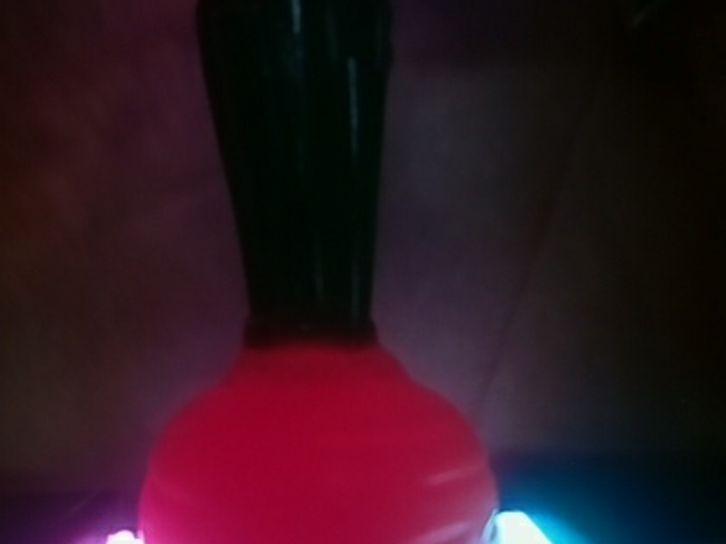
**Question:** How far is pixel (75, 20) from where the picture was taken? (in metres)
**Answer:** 0.096

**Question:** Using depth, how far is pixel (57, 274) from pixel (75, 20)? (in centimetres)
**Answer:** 4.4

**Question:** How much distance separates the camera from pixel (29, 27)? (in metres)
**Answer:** 0.095

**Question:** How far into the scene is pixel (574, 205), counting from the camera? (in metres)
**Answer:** 0.111

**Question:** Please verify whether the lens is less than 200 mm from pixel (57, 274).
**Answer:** yes

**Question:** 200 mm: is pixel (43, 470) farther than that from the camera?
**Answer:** no

